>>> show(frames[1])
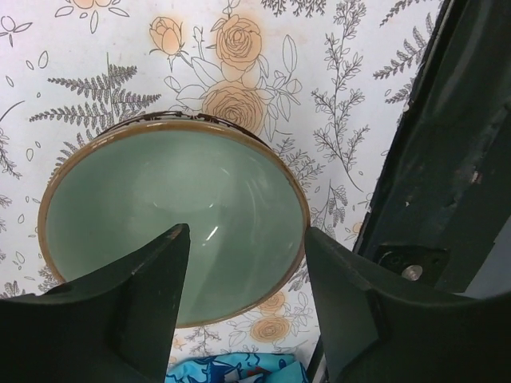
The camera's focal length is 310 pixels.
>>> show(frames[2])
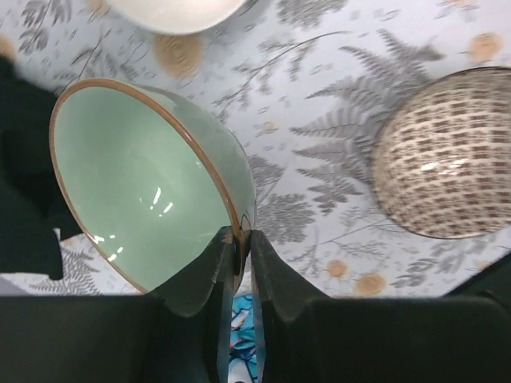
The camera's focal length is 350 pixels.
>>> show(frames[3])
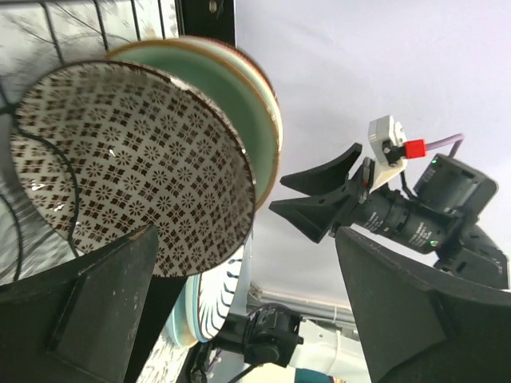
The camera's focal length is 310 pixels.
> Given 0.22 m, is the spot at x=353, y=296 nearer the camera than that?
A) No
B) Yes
B
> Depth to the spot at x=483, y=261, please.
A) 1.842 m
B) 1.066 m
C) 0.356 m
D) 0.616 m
C
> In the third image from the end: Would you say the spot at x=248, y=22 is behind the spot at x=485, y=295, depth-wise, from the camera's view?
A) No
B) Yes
A
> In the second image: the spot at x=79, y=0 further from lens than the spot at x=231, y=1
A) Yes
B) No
A
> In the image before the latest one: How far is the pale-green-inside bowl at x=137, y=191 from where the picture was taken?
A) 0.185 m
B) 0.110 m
A
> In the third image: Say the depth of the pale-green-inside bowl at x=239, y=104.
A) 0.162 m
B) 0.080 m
A
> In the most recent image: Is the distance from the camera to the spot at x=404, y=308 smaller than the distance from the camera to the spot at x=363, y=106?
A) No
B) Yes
B
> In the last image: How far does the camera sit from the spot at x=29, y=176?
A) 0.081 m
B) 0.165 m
B
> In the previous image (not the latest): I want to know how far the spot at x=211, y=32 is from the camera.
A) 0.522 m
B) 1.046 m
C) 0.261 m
C
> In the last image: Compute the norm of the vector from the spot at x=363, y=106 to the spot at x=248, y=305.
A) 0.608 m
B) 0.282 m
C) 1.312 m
A
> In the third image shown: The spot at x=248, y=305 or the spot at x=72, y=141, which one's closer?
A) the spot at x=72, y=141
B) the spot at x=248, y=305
A
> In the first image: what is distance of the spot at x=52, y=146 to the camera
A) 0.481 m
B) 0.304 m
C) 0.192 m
C
